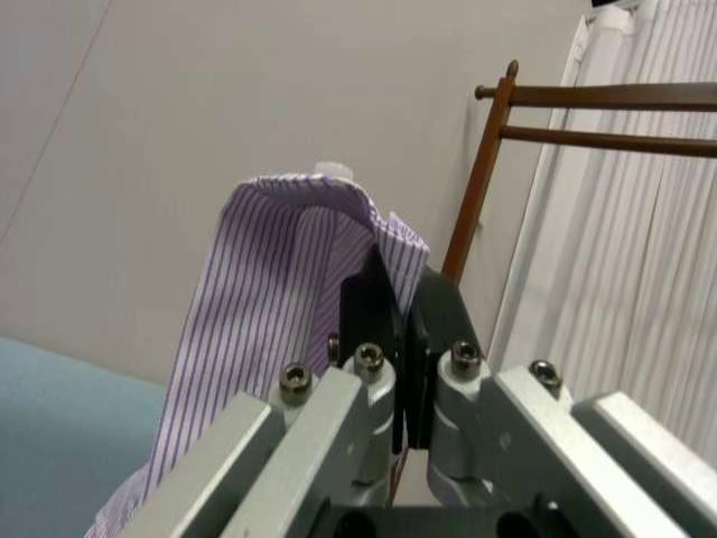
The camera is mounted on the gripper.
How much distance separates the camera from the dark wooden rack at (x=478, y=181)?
Approximately 35.4 inches

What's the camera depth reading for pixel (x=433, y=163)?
Approximately 32.2 inches

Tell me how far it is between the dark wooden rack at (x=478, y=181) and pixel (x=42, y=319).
Approximately 33.4 inches

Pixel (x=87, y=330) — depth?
Approximately 17.1 inches

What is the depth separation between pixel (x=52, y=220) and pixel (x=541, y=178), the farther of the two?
Approximately 29.7 inches

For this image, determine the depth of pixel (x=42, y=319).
Approximately 16.0 inches

